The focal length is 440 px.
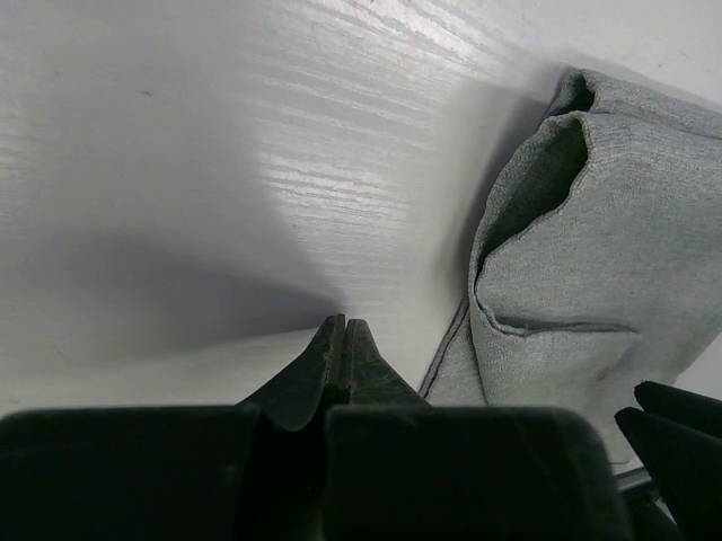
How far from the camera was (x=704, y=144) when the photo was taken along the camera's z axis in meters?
0.168

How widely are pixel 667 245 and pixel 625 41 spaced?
0.111 meters

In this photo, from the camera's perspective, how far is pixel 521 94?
13.3 cm

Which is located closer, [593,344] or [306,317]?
[306,317]

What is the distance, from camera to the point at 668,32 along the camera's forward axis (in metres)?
0.144

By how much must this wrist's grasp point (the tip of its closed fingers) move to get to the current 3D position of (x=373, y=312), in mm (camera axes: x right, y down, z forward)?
(9, -3, 10)

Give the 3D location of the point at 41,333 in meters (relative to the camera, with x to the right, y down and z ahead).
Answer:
(-0.083, 0.014, 0.112)

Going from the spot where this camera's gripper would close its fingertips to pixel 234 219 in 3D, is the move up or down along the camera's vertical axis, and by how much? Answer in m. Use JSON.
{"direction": "up", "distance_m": 0.032}

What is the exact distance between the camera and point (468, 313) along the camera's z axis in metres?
0.175

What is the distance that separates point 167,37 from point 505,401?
0.663ft

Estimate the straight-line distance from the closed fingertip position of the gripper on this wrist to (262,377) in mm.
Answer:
35

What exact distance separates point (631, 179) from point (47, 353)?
0.196 m

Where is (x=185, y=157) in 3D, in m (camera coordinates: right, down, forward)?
(-0.042, -0.028, 0.103)

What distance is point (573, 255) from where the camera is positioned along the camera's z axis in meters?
0.180

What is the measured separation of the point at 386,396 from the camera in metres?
0.081

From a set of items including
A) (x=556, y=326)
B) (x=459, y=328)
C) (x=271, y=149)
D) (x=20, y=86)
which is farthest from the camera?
(x=556, y=326)

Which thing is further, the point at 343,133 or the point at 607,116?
the point at 607,116

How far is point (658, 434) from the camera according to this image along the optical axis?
0.223 metres

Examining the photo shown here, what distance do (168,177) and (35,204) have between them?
0.028m

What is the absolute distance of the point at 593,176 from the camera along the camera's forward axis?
147 mm

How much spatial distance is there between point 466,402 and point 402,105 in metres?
0.148

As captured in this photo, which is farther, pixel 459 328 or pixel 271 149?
pixel 459 328

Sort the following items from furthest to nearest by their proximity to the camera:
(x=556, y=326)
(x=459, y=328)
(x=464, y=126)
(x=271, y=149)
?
(x=556, y=326) > (x=459, y=328) > (x=464, y=126) > (x=271, y=149)

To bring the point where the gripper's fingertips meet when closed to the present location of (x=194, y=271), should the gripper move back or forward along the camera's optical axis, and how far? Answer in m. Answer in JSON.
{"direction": "back", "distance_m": 0.029}

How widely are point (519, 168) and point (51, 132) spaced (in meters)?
0.124

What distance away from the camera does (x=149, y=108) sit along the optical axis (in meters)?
0.094

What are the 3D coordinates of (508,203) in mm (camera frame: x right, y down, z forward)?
(48, -25, 147)
